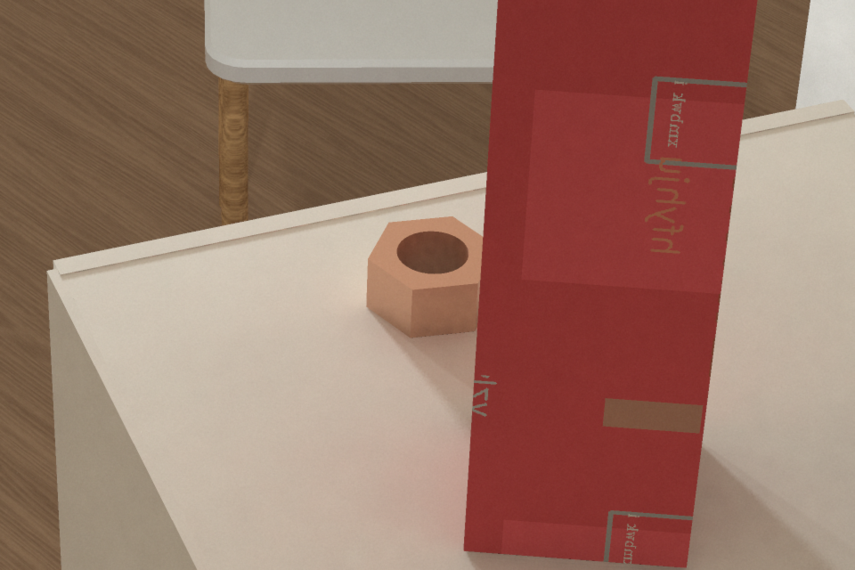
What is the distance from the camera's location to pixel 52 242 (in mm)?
3477

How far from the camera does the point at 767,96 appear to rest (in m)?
3.791

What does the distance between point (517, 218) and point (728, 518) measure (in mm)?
148

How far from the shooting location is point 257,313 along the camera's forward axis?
0.982 metres

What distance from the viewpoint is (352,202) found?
1.035m

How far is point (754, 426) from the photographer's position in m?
0.945

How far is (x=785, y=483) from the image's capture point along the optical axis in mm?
923

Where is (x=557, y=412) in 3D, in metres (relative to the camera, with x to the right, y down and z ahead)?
(0.038, 0.037, 0.856)

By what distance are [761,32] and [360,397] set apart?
3.028 metres

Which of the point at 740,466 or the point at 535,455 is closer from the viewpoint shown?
the point at 535,455

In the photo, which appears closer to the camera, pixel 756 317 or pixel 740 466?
pixel 740 466

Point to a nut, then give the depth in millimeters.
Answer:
(427, 276), 969 millimeters

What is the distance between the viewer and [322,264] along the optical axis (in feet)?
3.301

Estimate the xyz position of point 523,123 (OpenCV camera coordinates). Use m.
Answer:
(0.026, -0.044, 0.796)

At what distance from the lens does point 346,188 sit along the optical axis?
3590mm

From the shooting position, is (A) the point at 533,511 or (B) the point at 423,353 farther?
(B) the point at 423,353

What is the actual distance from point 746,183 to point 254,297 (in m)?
0.190

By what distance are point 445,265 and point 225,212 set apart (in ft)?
6.887
